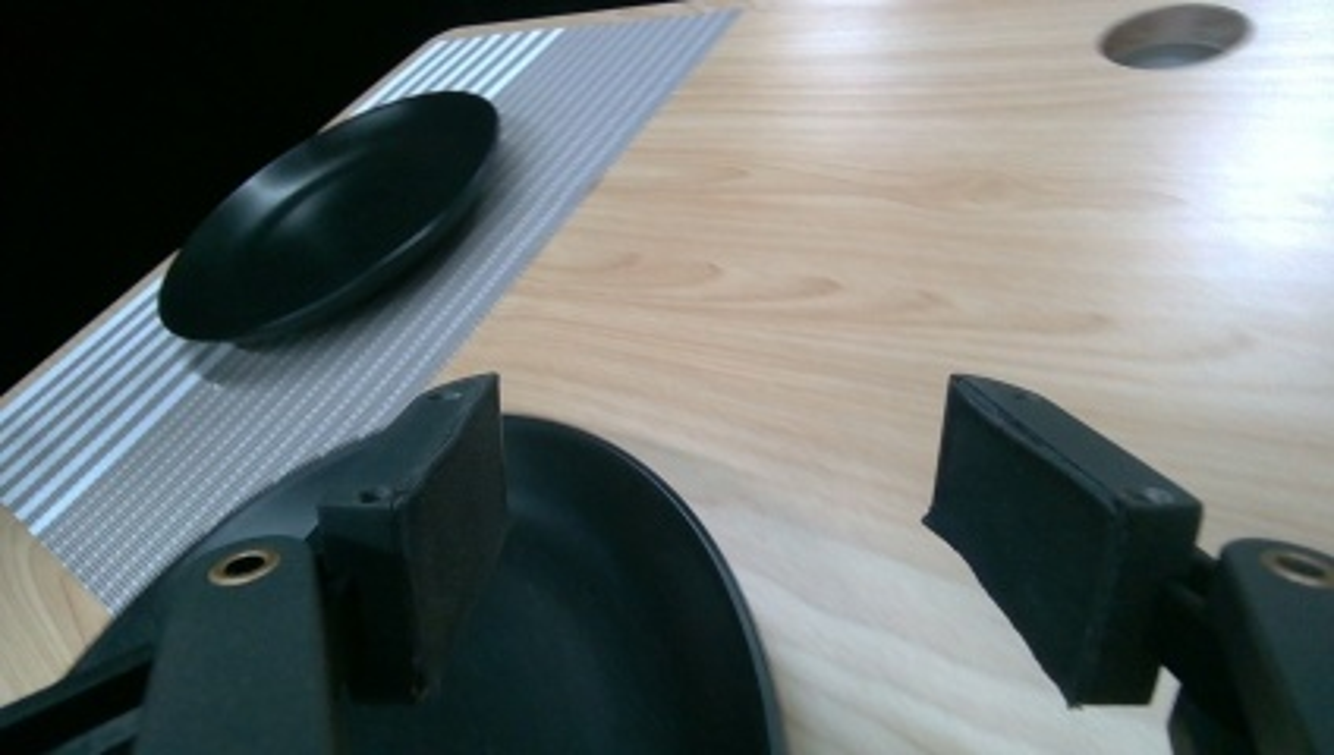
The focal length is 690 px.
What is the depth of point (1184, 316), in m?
0.194
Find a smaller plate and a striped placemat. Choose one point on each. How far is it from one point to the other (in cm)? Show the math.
Smaller plate: at (350, 209), depth ≈ 41.5 cm
Striped placemat: at (165, 423), depth ≈ 34.2 cm
Difference in the image plane ≈ 13.9 cm
Depth difference = 41.5 - 34.2 = 7.3 cm
Total distance = √(difference in the image plane² + depth difference²) = √(13.9² + 7.3²) = 15.7 cm
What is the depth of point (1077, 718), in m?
0.144
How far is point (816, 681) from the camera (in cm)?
16.6
